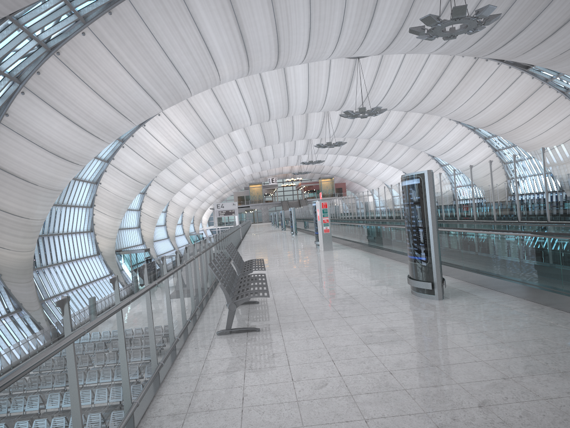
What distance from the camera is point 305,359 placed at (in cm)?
479

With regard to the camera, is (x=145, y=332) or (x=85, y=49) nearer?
(x=145, y=332)

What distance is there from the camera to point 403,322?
593cm

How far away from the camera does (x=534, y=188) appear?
29.7ft

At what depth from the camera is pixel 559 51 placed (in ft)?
106

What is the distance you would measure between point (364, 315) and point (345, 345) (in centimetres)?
141

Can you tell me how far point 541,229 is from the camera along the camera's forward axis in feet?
27.8

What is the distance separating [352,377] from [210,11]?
2458 cm

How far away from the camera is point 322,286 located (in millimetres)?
9364

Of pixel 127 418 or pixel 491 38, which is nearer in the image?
pixel 127 418

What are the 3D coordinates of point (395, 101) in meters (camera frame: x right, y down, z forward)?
(10.96, -11.18, 48.96)

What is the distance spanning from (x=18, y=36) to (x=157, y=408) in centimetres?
2245

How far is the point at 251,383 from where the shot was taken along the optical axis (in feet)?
13.9

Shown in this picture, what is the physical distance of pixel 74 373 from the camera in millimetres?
2665

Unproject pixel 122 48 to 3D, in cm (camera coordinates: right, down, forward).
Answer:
(-829, -843, 2521)

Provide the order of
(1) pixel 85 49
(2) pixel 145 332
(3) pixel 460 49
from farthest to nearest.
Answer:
(3) pixel 460 49
(1) pixel 85 49
(2) pixel 145 332

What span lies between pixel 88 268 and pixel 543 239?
41762 mm

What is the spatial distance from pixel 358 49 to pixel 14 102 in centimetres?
2086

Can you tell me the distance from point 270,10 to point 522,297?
23.2 m

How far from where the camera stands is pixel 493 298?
22.7 ft

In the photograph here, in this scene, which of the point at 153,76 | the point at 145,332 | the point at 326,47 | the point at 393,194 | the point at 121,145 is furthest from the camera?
the point at 121,145

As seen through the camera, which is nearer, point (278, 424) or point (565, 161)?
point (278, 424)

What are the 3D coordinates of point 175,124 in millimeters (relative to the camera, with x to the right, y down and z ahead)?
(-9794, -7959, 43975)
